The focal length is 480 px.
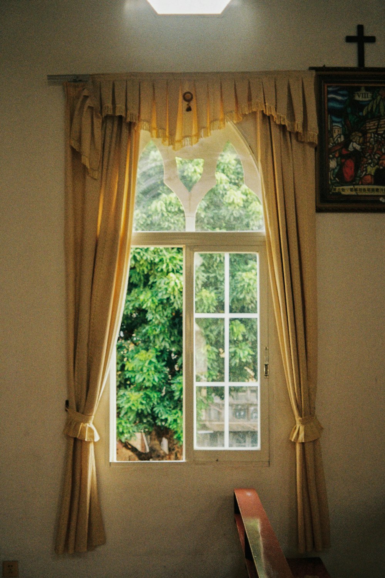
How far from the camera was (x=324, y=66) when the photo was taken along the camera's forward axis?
307 centimetres

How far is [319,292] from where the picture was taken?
3088 millimetres

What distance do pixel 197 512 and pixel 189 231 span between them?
176cm

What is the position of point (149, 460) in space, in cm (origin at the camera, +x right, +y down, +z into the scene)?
(-29, 114, 323)

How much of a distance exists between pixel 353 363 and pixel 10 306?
221cm

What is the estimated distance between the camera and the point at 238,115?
302cm

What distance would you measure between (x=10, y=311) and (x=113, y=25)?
1.93 meters

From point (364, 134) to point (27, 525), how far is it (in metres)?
3.24

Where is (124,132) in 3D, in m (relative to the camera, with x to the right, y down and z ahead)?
(-0.42, -0.97, 2.99)

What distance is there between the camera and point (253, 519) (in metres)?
2.54

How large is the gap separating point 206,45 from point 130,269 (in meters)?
1.83

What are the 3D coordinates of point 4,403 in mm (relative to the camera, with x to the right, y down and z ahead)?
(-1179, 718, 3031)

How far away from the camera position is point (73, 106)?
302 centimetres

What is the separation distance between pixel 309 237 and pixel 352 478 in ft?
5.05

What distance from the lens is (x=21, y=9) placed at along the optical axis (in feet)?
10.1

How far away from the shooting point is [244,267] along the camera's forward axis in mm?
3141

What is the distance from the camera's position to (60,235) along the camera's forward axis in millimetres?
3072

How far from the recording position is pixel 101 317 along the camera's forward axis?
2959 mm
